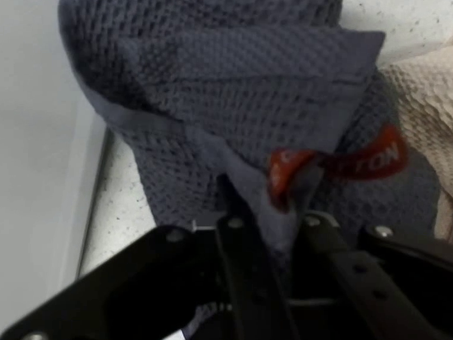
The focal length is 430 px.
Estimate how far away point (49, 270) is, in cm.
32.3
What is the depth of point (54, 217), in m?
0.297
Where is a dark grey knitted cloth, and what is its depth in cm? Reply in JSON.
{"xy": [225, 74], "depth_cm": 14.7}
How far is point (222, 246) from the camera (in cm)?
10.8
